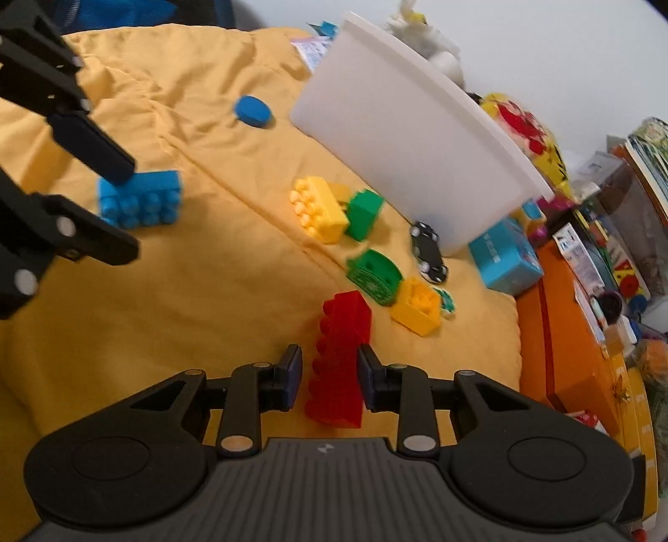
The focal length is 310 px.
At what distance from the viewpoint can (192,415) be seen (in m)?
0.07

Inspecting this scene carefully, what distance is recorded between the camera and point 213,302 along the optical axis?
0.496 ft

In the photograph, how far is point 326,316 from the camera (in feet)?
0.59

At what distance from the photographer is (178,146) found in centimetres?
18.6

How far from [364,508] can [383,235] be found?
0.818 ft

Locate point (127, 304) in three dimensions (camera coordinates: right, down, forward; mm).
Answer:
(-95, 11, 123)

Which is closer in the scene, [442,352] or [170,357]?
[170,357]

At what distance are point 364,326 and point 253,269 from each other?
0.230 feet

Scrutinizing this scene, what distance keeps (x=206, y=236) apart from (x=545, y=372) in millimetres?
330

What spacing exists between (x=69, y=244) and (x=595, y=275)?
57.1 centimetres

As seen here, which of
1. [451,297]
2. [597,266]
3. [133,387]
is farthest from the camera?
[597,266]

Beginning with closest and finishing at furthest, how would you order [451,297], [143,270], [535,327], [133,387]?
[133,387]
[143,270]
[451,297]
[535,327]

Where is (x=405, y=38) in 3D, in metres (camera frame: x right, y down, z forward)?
(0.158, -0.506, 0.493)

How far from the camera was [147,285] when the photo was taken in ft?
0.44

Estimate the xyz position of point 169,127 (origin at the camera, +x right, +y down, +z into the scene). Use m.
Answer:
(-0.120, -0.114, 0.190)

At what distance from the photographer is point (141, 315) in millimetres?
125

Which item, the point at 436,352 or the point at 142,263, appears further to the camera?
the point at 436,352

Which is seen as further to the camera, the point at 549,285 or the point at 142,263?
the point at 549,285

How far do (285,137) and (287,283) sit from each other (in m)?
0.17

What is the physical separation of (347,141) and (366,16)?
62.9 centimetres

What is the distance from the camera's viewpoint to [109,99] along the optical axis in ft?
0.55

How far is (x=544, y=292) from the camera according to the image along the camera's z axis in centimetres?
35.4

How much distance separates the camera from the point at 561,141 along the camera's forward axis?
53.7 cm
